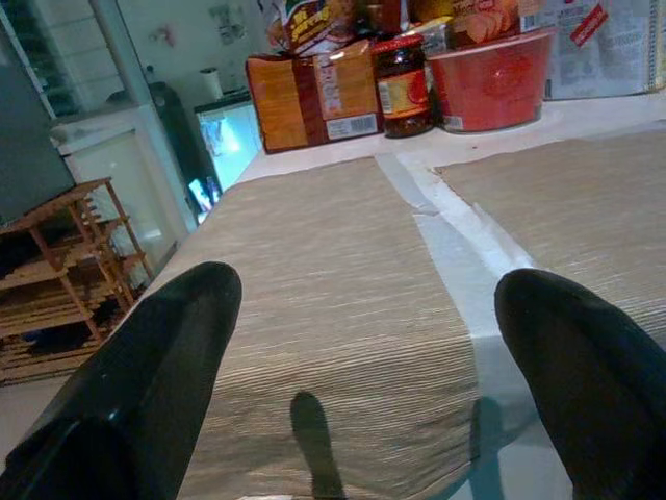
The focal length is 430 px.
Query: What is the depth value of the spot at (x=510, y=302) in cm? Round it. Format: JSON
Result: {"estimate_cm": 10}
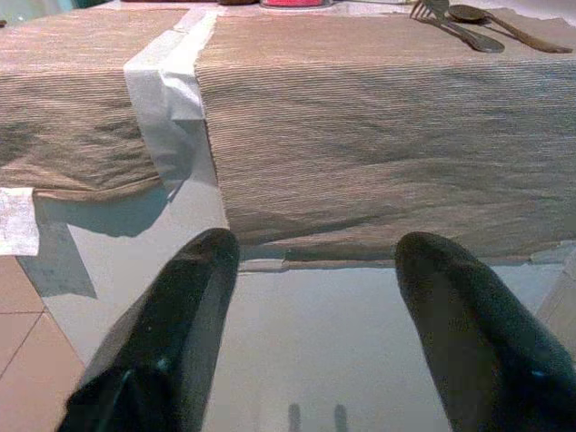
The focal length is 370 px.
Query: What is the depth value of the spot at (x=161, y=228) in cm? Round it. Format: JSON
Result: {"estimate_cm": 32}
